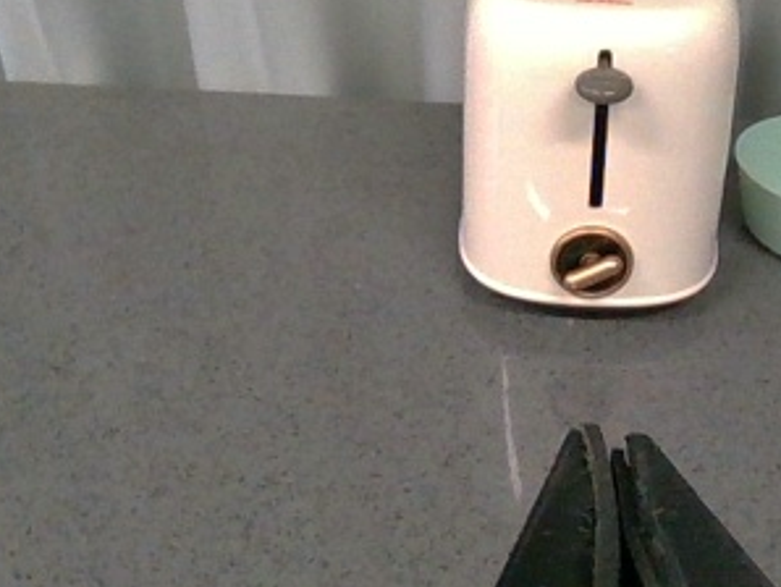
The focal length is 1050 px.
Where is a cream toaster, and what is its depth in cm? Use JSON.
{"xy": [598, 82], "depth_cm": 43.5}
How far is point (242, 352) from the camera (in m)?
0.513
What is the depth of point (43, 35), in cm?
75.2
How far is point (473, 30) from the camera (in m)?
0.478
